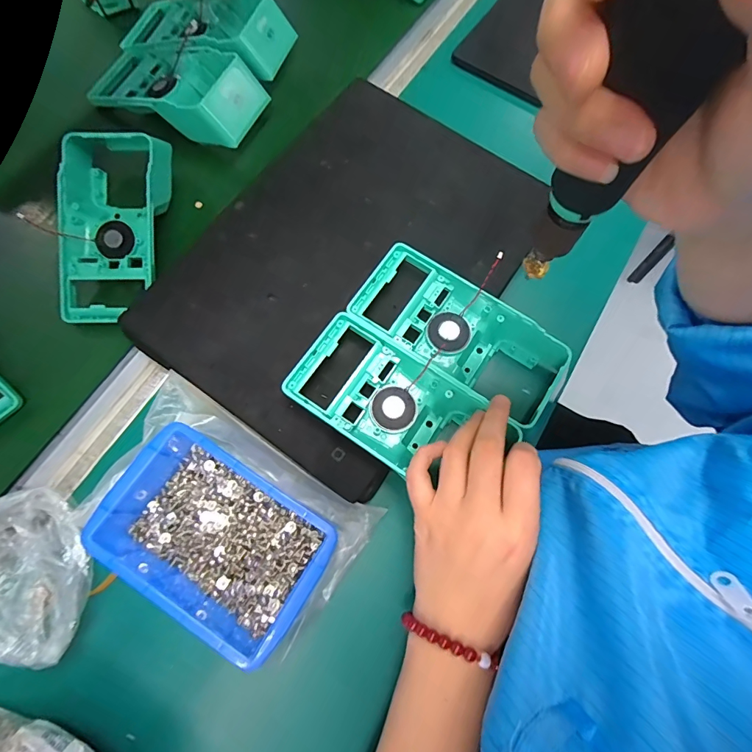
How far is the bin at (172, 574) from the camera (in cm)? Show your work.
Endpoints: (118, 479), (300, 610)
Real size ≈ 15.7 cm
Apparent size = √((300 - 118)² + (610 - 479)²) = 224 px
Focal length ≈ 410 px
Depth = focal length × real size / apparent size = 410 × 15.7 / 224 = 28.7 cm
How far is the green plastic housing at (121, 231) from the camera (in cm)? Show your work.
Endpoints: (114, 133), (114, 323)
Real size ≈ 17.2 cm
Apparent size = 323 - 133 = 190 px
Depth = focal length × real size / apparent size = 410 × 17.2 / 190 = 37.1 cm
